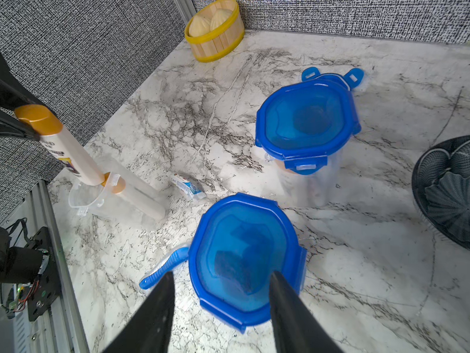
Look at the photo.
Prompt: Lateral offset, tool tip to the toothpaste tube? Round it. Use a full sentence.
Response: Laterally, the toothpaste tube lies away from the gripper tips by 8 centimeters left.

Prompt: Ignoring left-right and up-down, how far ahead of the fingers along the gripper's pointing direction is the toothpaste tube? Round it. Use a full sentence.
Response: Projected onto the approach axis, the distance from the fingertips to the toothpaste tube comes to 27 centimeters.

